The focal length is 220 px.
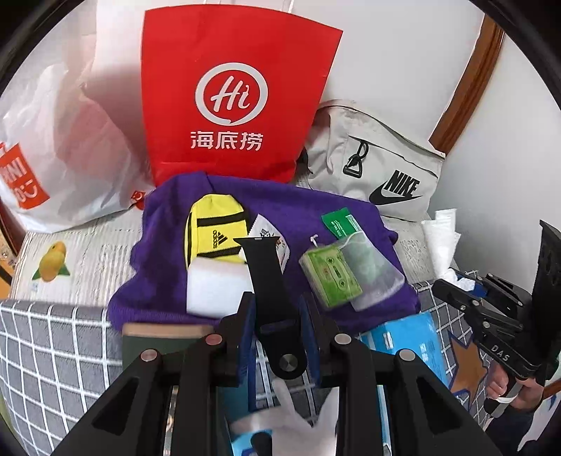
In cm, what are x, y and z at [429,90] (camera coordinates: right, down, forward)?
(39.3, -39.6, 34.2)

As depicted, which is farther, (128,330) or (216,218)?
(216,218)

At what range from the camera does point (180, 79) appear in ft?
0.564

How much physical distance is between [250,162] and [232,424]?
32.2cm

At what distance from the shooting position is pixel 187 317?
0.171 meters

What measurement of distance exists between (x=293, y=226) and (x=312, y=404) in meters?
0.236

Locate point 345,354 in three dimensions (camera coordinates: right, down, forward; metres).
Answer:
(0.025, 0.040, 0.068)

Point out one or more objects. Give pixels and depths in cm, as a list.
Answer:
- white sponge [214, 288]: 18.2 cm
- yellow sock [214, 228]: 25.0 cm
- black strap [267, 281]: 12.8 cm
- purple cloth [316, 210]: 33.4 cm

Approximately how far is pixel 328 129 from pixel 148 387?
0.374m

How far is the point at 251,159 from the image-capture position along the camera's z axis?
289 millimetres

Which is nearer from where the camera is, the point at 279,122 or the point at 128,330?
the point at 128,330

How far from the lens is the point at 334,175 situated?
330mm

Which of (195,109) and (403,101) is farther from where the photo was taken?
(403,101)

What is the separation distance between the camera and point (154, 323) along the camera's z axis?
143 millimetres

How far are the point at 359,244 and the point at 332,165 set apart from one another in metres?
0.135

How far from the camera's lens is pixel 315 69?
0.193 meters

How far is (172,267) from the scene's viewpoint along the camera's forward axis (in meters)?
0.225

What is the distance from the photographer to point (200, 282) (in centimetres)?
17.9
